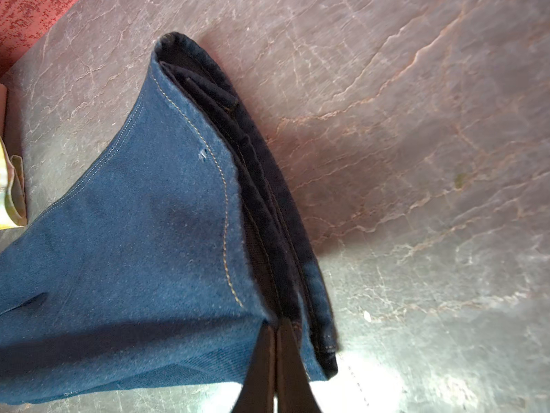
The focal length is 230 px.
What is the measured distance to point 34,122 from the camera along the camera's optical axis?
365 mm

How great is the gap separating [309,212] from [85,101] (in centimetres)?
34.5

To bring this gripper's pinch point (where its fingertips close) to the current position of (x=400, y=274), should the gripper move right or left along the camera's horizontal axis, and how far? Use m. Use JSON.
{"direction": "right", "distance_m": 0.083}

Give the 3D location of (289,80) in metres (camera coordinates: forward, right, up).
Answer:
(0.189, 0.012, 0.097)

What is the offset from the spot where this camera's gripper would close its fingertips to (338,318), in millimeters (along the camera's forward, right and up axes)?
(69, 47, -25)

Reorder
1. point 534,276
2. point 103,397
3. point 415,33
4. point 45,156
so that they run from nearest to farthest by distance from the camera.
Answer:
point 534,276
point 415,33
point 103,397
point 45,156

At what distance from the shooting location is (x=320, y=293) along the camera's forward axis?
0.17 meters

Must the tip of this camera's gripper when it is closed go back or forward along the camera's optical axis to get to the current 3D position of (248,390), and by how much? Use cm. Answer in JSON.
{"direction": "back", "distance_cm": 3.4}

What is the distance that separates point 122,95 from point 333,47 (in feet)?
0.83

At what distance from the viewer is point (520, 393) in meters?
0.13

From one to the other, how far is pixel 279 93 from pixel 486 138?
0.14 m

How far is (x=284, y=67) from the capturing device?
0.19 metres

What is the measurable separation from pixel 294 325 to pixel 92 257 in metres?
0.24

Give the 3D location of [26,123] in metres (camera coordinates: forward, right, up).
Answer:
(0.376, -0.415, 0.130)

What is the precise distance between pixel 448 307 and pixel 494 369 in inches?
1.34

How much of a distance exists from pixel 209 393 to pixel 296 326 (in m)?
0.12

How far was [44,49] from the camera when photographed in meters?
0.37

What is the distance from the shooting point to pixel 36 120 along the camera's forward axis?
0.36 meters

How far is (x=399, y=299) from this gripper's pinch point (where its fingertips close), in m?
0.10

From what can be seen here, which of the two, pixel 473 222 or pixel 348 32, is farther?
pixel 348 32

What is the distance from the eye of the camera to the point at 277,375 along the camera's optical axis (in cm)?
6.9

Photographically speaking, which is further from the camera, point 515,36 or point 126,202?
point 126,202

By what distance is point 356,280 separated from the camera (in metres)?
0.16

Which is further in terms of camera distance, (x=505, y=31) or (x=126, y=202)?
(x=126, y=202)

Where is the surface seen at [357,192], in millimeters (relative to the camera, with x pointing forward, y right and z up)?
(164, 58, 9)

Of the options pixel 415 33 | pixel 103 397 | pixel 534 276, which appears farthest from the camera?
pixel 103 397

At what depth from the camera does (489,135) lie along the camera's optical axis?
0.447 ft
